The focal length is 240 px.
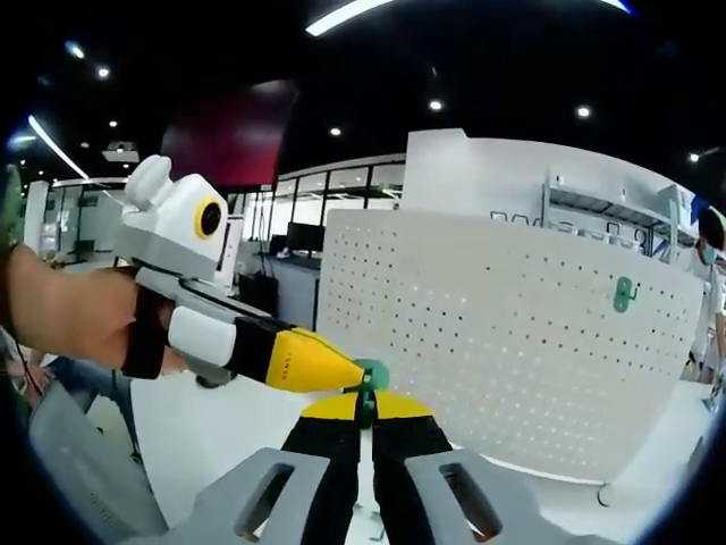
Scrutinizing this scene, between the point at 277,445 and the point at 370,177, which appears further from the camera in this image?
the point at 370,177

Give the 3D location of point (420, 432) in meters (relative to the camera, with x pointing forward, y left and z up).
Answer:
(0.067, -0.018, -0.050)

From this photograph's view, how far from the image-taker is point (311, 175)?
184.34 inches

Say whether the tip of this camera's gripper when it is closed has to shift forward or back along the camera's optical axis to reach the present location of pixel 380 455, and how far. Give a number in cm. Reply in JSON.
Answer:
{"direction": "back", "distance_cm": 7.1}

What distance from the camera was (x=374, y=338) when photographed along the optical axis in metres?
0.415

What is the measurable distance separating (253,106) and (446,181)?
2.348 m

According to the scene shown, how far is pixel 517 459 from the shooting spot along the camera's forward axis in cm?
24.9

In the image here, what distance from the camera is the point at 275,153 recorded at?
501 millimetres

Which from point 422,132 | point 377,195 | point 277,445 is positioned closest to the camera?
point 277,445

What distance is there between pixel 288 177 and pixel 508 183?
4.699 m

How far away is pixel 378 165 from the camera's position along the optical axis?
145.12 inches

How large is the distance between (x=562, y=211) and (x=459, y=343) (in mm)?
2533

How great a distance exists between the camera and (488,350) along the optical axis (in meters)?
0.293

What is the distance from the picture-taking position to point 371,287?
1.353 ft

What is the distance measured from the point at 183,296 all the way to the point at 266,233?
19.026 feet

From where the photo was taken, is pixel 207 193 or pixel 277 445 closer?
pixel 207 193

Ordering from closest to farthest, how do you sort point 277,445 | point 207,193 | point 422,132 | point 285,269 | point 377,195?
point 207,193
point 277,445
point 285,269
point 422,132
point 377,195

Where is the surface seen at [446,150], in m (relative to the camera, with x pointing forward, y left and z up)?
(2.362, -0.915, 1.501)

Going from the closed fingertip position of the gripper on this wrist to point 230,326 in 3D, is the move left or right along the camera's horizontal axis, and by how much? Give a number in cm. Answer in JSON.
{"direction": "left", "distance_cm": 7.4}

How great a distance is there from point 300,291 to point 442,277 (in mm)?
2031

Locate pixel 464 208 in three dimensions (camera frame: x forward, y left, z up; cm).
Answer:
(236.6, -105.8, 78.5)

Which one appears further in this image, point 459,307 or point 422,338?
point 422,338

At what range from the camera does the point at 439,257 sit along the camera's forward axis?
33.3 centimetres

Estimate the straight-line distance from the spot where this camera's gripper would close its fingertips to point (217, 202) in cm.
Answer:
15.2

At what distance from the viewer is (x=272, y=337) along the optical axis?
10.3 cm

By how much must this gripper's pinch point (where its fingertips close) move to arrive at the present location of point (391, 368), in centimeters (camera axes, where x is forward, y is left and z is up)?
(26.7, -3.2, -9.7)

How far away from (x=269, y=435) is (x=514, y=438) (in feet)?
1.284
